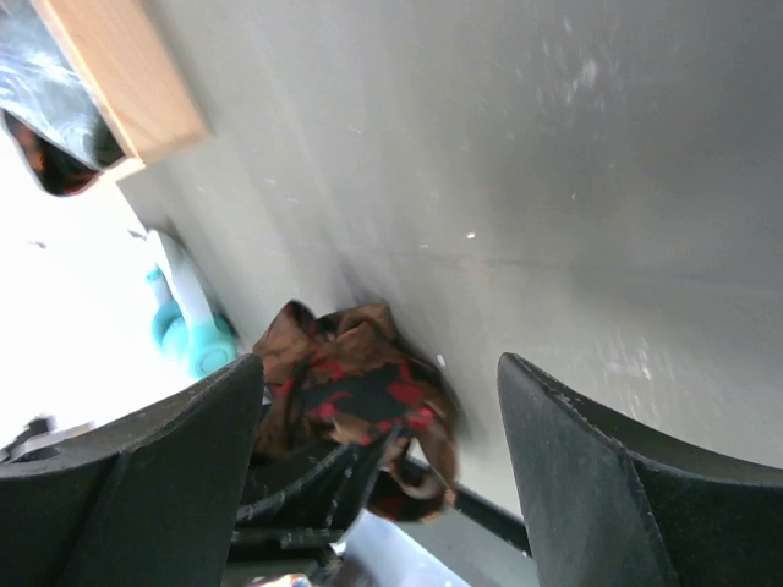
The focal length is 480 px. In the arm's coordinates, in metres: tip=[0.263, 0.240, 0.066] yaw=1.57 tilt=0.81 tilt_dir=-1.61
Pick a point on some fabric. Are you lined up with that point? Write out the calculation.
Fabric: at (346, 384)
Where the gripper would land if it went straight down: (497, 270)
Gap right in the image ≈ -0.041 m
Gap up in the image ≈ -0.080 m
Image right, in the arm's axes = (cos(yaw), sin(yaw)) = (cos(1.57), sin(1.57)) = (0.001, 1.000)
Image up, in the arm's axes = (-sin(yaw), cos(yaw)) = (-1.000, 0.001)
Move = gap right × image right + gap up × image up = -0.041 × (0.001, 1.000) + (-0.080) × (-1.000, 0.001) = (0.080, -0.041) m
Goal = tip + move = (0.263, 0.240) + (0.080, -0.041) = (0.343, 0.199) m
Distance to move = √(0.080² + (-0.041)²) = 0.090 m
Lined up (within 0.02 m)? 0.090 ≥ 0.02, so no
